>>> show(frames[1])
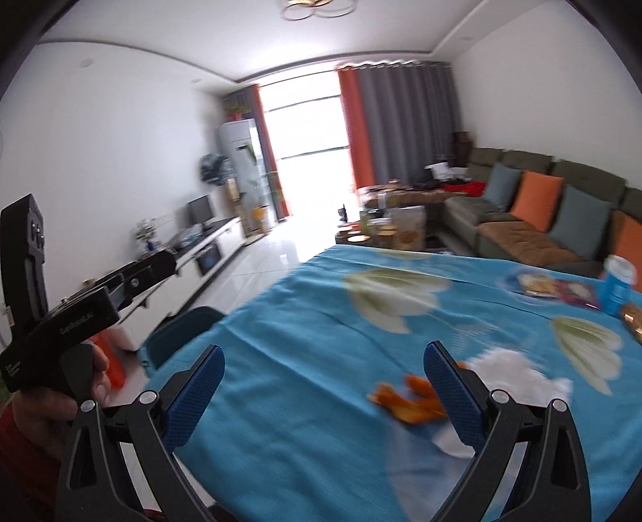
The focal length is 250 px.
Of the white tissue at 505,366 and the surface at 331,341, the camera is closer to the white tissue at 505,366.
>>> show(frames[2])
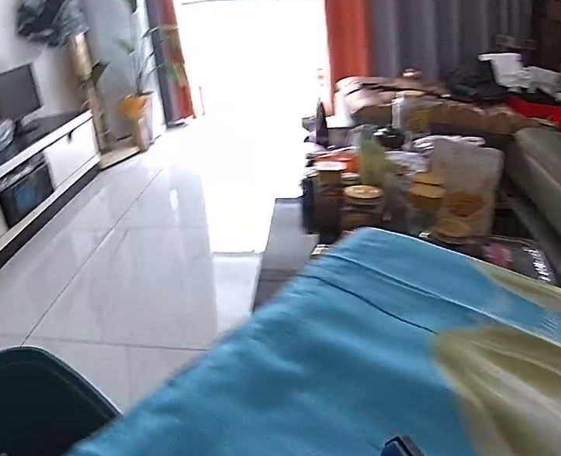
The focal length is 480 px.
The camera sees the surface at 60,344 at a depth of 1.39m.
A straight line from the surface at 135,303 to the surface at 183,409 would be 1.45m long.
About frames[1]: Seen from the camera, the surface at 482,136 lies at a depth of 2.42m.
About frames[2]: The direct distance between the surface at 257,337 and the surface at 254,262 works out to 1.56m.
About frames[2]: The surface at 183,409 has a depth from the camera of 0.24m.
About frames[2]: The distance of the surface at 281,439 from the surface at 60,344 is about 1.39m.
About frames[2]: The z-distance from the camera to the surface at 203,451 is 0.22m.
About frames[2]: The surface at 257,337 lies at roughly 0.30m from the camera.
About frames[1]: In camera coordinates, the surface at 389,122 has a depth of 3.11m.
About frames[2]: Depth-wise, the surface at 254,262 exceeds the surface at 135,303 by 0.25m.
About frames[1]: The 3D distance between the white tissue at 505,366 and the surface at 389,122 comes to 3.92m.
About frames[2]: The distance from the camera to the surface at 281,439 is 0.23m.
